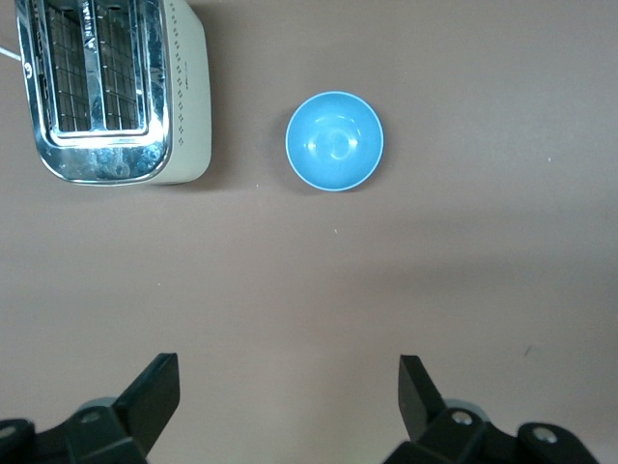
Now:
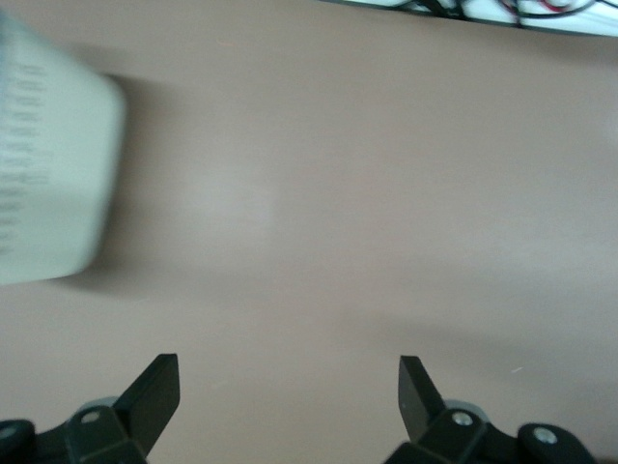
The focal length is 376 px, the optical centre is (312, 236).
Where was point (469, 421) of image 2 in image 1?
on the gripper
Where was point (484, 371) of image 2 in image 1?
[525, 169]
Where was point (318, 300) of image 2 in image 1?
[394, 148]
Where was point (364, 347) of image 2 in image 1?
[435, 174]
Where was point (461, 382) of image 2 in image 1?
[510, 181]
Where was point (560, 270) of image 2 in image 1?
[567, 79]
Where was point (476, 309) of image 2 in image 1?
[511, 124]
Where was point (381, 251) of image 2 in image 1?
[434, 98]
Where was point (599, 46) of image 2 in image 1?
out of view
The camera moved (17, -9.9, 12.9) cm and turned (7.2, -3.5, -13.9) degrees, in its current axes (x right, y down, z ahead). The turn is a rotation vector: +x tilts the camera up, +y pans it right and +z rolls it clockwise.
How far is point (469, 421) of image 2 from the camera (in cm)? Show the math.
Match in image 1: it moves with the camera, so can't triangulate
Depth: about 10.2 cm
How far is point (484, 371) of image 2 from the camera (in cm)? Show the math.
Match in image 1: (525, 169)
Lens distortion: small
Without the rotation = (525, 169) rotated by (-7.2, 3.5, 13.9) degrees = (559, 272)
Parallax in y = 272 - 371 = -99 px
Pixels from centre = 272 - 236 = 36 px
Depth = (focal length * move down - pixels from centre * move ahead) / parallax = (376 * (-9.9) - 36 * 12.9) / (-99) = (-3722.4 - 464.4) / (-99) = -4186.8 / (-99) = 42.3 cm
